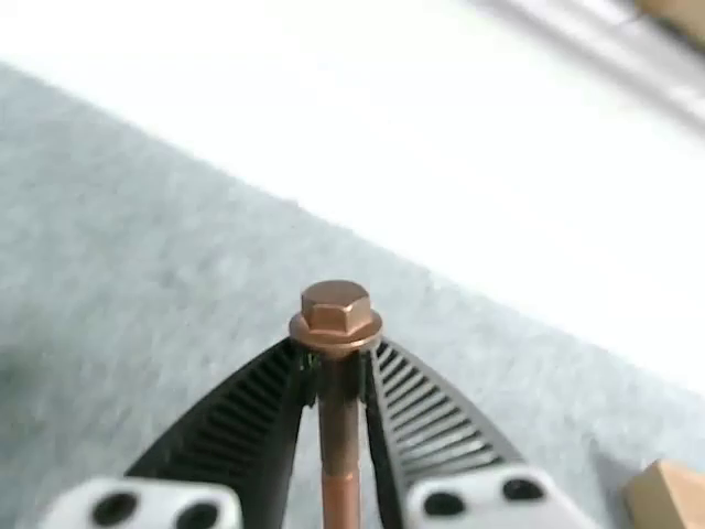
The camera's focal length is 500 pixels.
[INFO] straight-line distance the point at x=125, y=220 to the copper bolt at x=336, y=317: 30.0 cm
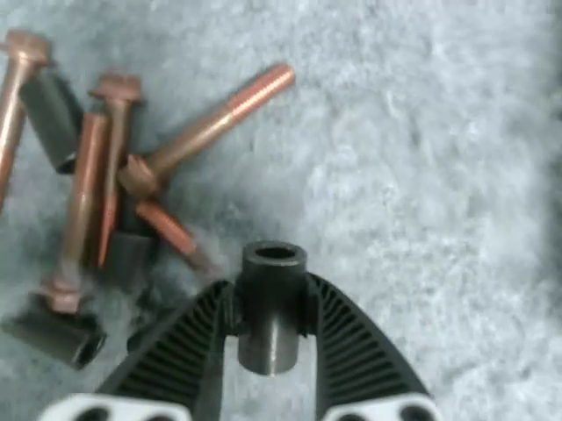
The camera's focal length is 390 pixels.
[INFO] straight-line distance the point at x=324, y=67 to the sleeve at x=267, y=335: 10.0 cm
